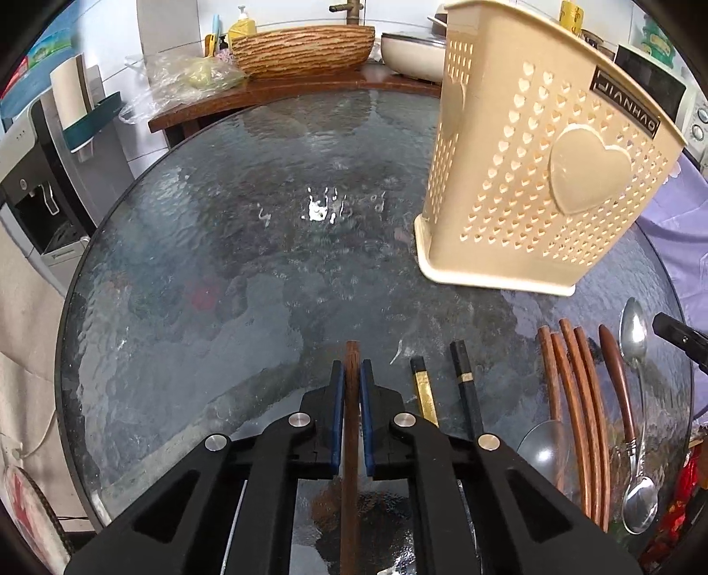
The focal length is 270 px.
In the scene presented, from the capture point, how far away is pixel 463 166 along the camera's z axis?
0.328 ft

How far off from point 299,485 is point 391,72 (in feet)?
2.794

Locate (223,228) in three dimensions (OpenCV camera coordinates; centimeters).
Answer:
(-10.2, -5.4, 19.1)

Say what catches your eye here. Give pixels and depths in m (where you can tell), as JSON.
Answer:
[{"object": "white pan", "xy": [412, 53]}, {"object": "wicker basin", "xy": [303, 49]}, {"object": "glass table", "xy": [221, 274]}, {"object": "wood-handled spoon", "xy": [620, 389]}, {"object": "plastic bag", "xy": [186, 75]}, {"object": "beige perforated utensil holder", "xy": [544, 177], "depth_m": 0.092}]

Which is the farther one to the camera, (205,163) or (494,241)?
(205,163)

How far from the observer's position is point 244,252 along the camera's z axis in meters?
0.177

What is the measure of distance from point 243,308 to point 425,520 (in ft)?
0.475

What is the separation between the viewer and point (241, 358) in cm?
13.6

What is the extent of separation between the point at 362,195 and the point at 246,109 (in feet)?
1.132

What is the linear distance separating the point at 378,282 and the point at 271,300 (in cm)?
6.6

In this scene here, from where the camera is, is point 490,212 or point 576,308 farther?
point 576,308

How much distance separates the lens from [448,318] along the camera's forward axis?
0.152 metres

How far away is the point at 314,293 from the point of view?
0.160m

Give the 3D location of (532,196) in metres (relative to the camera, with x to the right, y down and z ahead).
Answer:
(0.087, -0.049, 0.104)

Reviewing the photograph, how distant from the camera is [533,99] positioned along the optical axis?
0.063m

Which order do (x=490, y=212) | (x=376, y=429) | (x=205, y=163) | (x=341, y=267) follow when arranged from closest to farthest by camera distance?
(x=376, y=429)
(x=490, y=212)
(x=341, y=267)
(x=205, y=163)

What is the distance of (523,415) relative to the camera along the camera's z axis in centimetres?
11.9

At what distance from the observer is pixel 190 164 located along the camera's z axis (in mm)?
256
